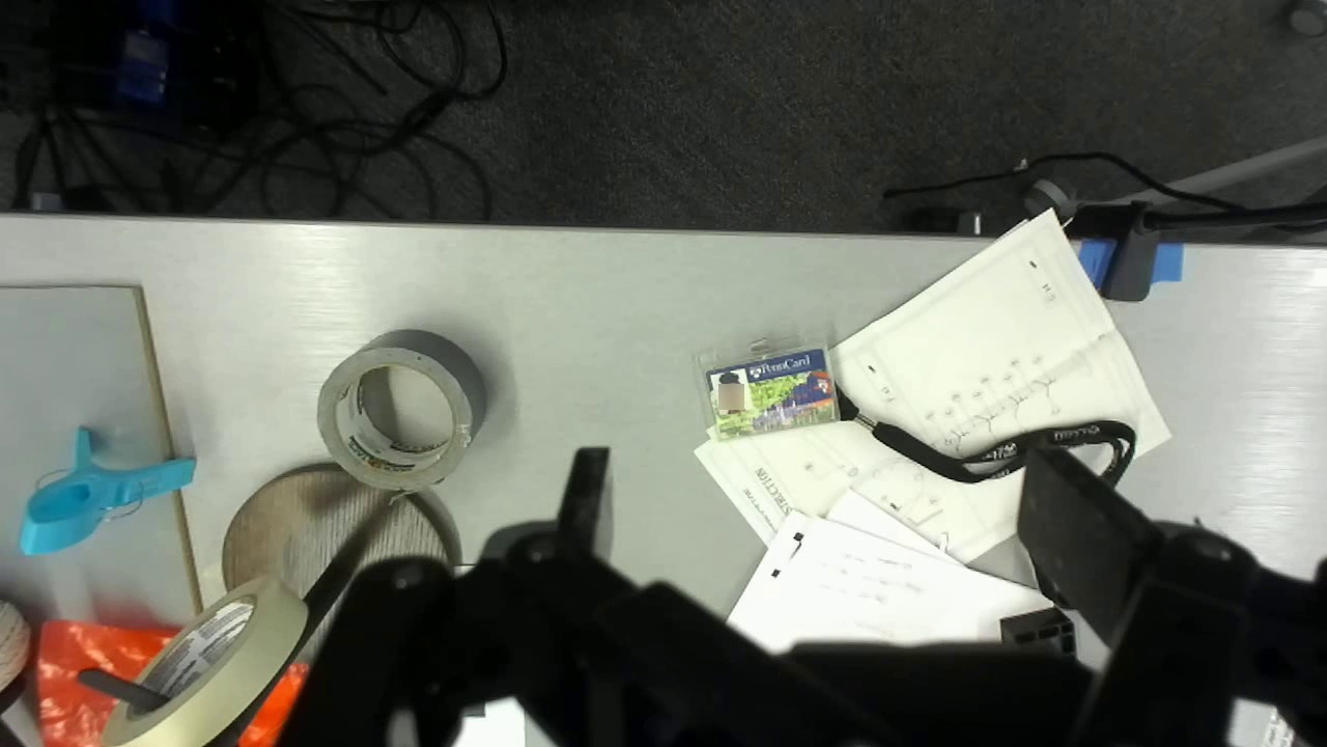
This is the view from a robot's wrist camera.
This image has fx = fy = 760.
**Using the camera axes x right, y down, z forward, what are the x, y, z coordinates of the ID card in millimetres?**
(77, 15, 549)

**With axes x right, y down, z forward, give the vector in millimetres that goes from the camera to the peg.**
(-272, 156, 380)

